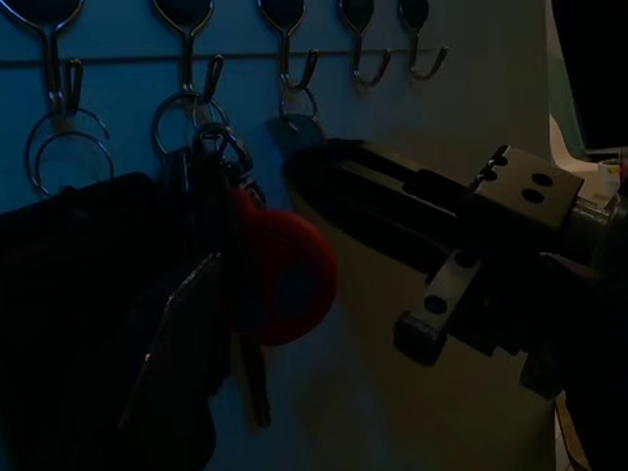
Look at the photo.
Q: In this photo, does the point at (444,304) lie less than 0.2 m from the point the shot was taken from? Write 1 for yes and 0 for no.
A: 1
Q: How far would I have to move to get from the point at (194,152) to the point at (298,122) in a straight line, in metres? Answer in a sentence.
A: The 3D distance between the point at (194,152) and the point at (298,122) comes to 0.050 m.
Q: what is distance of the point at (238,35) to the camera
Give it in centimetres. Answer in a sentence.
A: The point at (238,35) is at a depth of 17.7 cm.
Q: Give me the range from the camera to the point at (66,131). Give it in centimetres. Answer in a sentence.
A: The point at (66,131) sits 14.1 cm from the camera.
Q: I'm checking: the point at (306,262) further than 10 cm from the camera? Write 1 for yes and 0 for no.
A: 1
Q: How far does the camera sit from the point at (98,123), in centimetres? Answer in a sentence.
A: The depth of the point at (98,123) is 14.6 cm.
